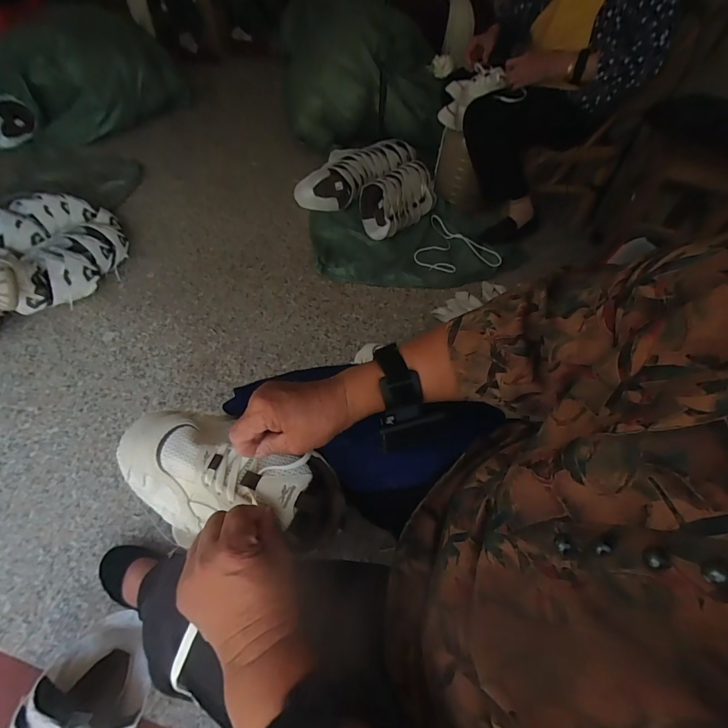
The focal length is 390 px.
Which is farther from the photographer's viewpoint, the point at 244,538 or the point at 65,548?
the point at 65,548

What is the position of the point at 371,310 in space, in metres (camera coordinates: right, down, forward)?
(0.021, -0.163, 1.173)

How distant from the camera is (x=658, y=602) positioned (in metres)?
0.182

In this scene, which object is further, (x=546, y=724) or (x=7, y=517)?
(x=7, y=517)

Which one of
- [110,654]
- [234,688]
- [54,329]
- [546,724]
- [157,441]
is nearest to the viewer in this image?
[546,724]

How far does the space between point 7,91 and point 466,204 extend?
213.8 centimetres

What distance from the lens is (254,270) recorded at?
1.273 m

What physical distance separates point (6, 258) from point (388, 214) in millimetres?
1161

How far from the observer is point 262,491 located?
1.243 ft

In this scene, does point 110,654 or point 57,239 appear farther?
point 57,239

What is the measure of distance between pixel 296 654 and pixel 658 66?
1.457m

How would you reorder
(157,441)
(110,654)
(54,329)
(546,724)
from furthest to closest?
(54,329) → (110,654) → (157,441) → (546,724)

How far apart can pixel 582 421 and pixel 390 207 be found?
1.254m

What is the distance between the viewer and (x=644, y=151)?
3.843 ft

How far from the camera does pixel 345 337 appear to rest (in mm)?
1118

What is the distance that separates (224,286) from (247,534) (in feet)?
3.494

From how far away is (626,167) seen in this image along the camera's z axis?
4.042ft

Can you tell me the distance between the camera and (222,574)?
0.900ft

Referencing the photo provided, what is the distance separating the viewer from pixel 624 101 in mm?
1109

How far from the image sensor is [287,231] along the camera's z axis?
141.3 centimetres

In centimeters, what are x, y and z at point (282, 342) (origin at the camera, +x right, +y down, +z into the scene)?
(-23.2, -6.1, 109.8)

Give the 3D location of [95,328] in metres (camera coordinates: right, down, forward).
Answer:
(-0.768, -0.100, 1.108)

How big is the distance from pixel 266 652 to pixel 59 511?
0.788 m
